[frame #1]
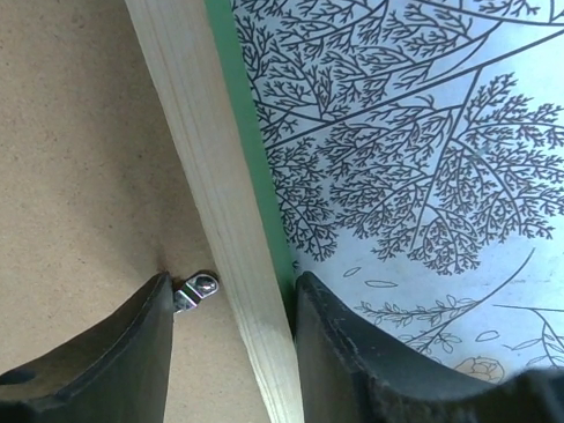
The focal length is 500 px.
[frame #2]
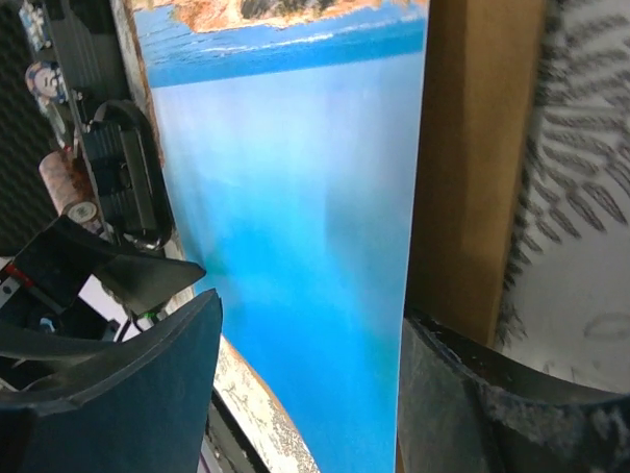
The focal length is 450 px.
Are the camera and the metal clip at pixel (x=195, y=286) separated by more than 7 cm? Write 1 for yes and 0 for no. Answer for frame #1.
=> 1
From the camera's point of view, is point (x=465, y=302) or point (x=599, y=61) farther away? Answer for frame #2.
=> Of point (x=599, y=61) and point (x=465, y=302), the more distant from the viewpoint is point (x=465, y=302).
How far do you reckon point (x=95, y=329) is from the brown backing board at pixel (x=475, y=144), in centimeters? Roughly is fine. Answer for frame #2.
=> From point (x=95, y=329) to the brown backing board at pixel (x=475, y=144) it is 33 cm.
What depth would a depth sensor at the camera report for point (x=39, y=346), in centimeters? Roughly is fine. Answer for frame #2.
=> Judging by eye, point (x=39, y=346) is 25 cm from the camera.
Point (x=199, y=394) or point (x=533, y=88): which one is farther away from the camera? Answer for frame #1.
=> Out of point (x=199, y=394) and point (x=533, y=88), the one further from the camera is point (x=199, y=394).
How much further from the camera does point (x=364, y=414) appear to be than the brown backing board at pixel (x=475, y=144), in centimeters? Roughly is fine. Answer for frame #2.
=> The extra depth of point (x=364, y=414) over the brown backing board at pixel (x=475, y=144) is 9 cm.
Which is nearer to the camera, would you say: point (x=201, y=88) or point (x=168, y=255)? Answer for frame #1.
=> Between point (x=201, y=88) and point (x=168, y=255), the one closer to the camera is point (x=201, y=88).
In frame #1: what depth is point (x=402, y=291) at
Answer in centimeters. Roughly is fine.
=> From where the picture was taken, point (x=402, y=291) is about 15 cm away.
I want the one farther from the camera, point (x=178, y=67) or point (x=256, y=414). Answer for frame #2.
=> In terms of distance to the camera, between point (x=178, y=67) and point (x=256, y=414) the larger belongs to point (x=256, y=414).
